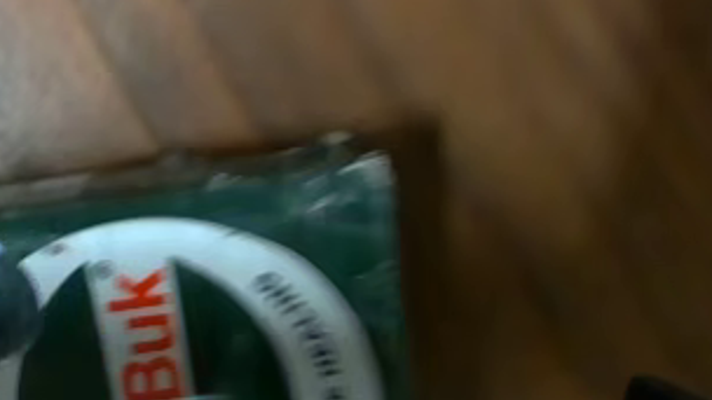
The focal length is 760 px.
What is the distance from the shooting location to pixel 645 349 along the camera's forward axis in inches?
5.16

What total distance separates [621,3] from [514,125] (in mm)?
23

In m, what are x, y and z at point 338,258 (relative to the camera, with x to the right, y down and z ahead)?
(-0.003, 0.007, 0.093)

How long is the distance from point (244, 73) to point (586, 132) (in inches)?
2.05

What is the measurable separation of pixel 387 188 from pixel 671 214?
55 millimetres

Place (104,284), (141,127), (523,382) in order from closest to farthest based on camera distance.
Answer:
(104,284)
(141,127)
(523,382)

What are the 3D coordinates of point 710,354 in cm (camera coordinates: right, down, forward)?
(5.5, 2.5, 13.3)

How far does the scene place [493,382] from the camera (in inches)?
5.00

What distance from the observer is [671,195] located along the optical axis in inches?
4.99

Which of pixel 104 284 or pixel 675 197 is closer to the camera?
pixel 104 284

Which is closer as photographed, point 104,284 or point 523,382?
point 104,284

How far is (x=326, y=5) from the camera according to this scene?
0.110 m

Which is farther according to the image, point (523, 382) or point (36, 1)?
point (523, 382)

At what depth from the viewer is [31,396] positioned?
88 millimetres

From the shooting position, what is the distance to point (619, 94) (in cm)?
12.2

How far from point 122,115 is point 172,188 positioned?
24 mm

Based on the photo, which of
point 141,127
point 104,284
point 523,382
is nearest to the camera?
point 104,284

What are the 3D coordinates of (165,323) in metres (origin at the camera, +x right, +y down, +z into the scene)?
(-0.023, 0.015, 0.090)

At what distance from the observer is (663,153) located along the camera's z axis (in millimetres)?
125

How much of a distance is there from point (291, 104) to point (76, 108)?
0.032 meters

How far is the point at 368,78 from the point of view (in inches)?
4.47

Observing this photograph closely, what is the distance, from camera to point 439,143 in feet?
0.386

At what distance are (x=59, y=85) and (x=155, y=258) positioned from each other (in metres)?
0.034
